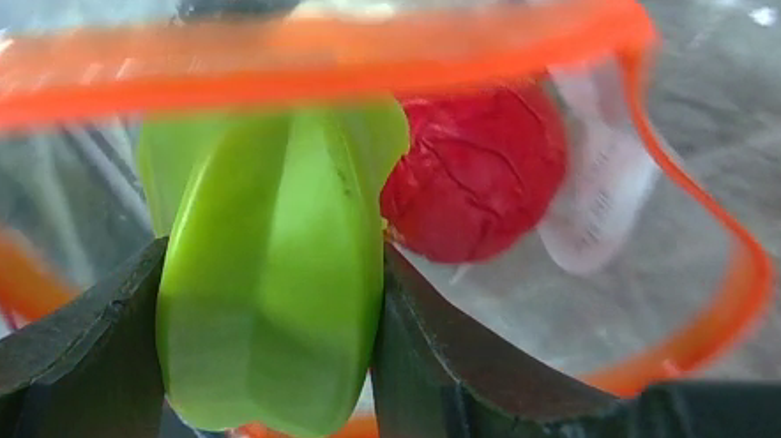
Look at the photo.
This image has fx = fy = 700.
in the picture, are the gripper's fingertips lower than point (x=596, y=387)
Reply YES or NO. NO.
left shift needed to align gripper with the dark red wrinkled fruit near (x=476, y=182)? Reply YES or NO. NO.
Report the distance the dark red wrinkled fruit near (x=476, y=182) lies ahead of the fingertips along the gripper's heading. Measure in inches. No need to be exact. 2 inches.
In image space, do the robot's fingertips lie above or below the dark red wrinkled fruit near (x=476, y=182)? Below.
